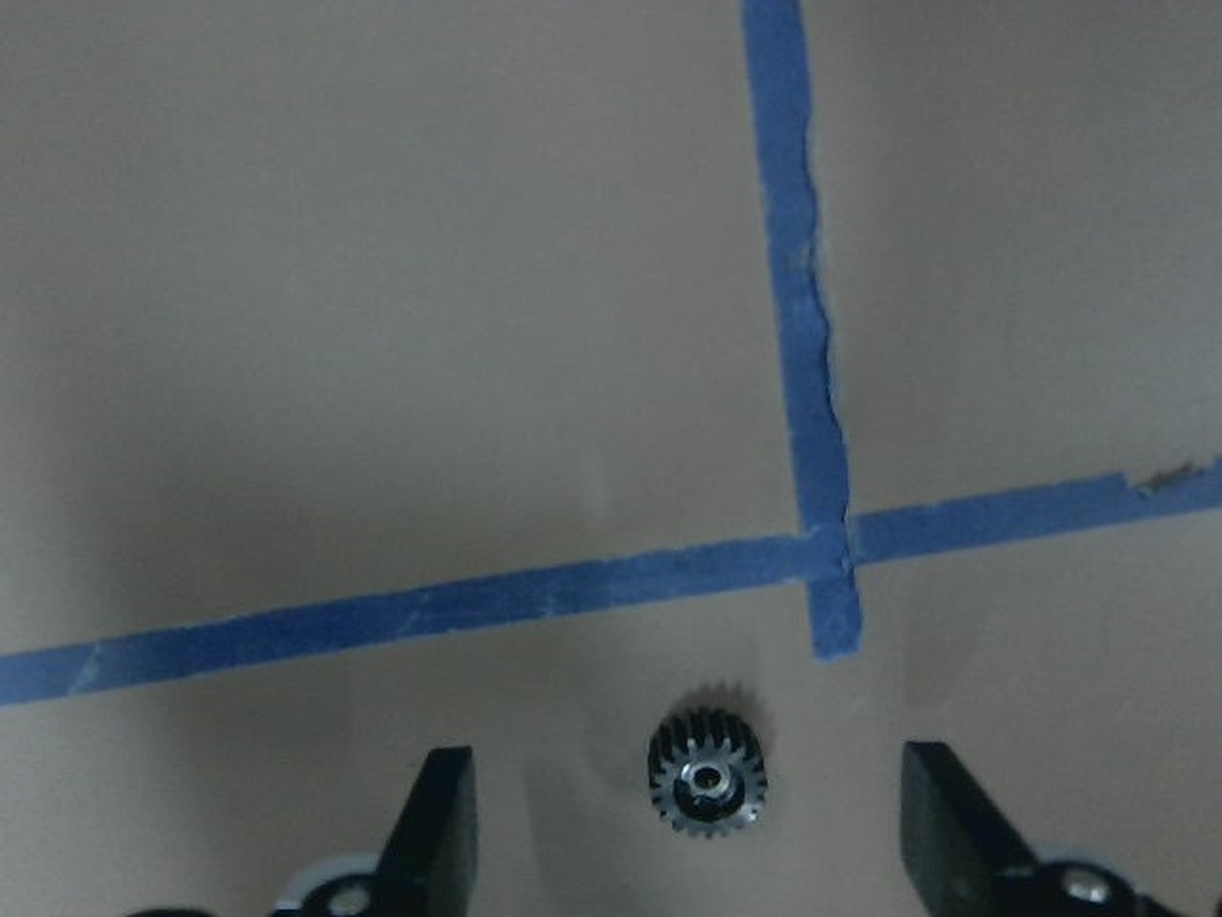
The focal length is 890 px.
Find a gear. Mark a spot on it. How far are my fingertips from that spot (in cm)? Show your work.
Where the fingertips would meet: at (684, 779), depth: about 16.0 cm
Gear: at (707, 763), depth: about 16.5 cm
Forward = object depth - fingertip depth = 16.5 - 16.0 = 0.5 cm
Right of the fingertips: about 0.5 cm
Down from the fingertips: about -0.1 cm
Straight-line distance = sqrt(forward^2 + right^2 + down^2) = sqrt(0.5^2 + 0.5^2 + (-0.1)^2) = 0.7 cm
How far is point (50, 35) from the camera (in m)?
0.140
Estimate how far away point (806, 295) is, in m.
0.151
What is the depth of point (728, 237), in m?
0.149
